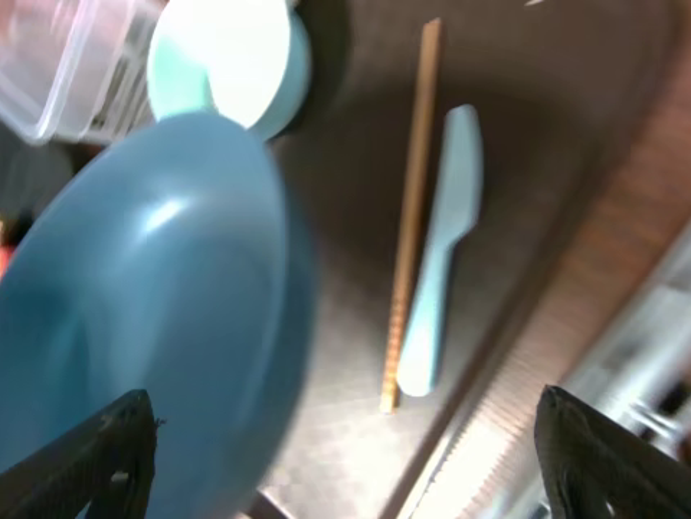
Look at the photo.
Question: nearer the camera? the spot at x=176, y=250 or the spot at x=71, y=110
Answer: the spot at x=176, y=250

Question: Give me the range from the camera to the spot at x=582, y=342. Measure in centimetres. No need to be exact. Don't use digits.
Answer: twenty-five centimetres

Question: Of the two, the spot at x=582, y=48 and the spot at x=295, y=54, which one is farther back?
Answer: the spot at x=295, y=54

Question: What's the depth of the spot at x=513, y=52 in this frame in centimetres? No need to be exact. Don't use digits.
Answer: twenty-six centimetres

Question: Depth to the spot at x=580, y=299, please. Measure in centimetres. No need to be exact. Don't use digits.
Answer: twenty-five centimetres

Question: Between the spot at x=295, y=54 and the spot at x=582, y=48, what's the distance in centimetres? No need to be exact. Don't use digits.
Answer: sixteen centimetres

